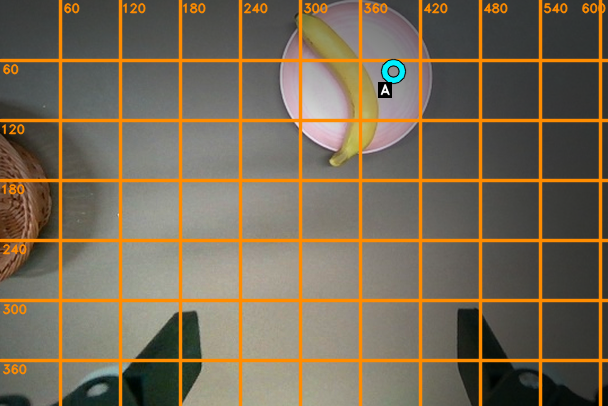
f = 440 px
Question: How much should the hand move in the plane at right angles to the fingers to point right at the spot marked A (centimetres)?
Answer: I'd say 6.2 cm right and 12.4 cm up.

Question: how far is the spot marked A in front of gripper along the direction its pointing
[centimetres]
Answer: 42.7 cm.

